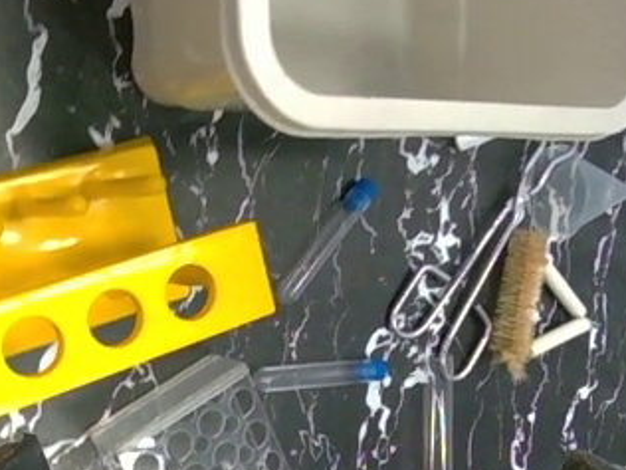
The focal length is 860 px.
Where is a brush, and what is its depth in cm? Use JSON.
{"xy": [529, 242], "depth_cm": 54.4}
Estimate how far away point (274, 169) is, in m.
0.449
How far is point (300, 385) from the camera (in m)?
0.471
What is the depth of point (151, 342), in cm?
32.3
